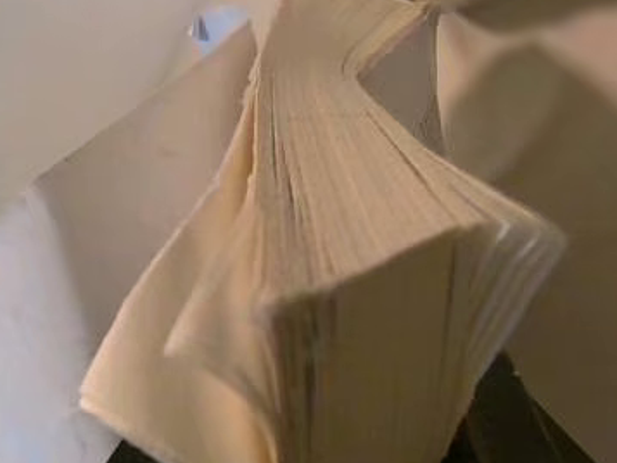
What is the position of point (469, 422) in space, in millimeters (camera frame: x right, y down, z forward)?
(15, 18, 65)

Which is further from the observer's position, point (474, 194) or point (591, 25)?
point (591, 25)

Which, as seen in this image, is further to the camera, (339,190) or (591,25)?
(591,25)

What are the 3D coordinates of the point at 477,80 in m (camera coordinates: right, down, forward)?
(0.056, -0.050, 0.244)

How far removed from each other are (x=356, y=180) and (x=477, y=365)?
0.067ft

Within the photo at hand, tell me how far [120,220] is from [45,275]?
0.011 m

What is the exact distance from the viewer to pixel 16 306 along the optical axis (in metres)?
0.082

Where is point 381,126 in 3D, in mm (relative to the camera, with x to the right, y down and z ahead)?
(8, -12, 81)

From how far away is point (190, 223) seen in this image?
71mm

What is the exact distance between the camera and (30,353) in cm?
8.1

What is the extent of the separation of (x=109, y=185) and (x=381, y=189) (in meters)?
0.040

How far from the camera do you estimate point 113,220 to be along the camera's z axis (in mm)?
87

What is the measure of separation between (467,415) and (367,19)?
0.309ft

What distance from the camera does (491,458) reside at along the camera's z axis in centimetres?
6.2

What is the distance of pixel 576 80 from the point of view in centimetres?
19.9

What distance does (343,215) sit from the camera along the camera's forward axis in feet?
0.209

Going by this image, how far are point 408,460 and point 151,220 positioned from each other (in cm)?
4.4

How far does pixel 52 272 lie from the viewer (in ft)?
0.270

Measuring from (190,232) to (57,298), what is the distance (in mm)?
23

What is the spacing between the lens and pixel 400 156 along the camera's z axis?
74mm
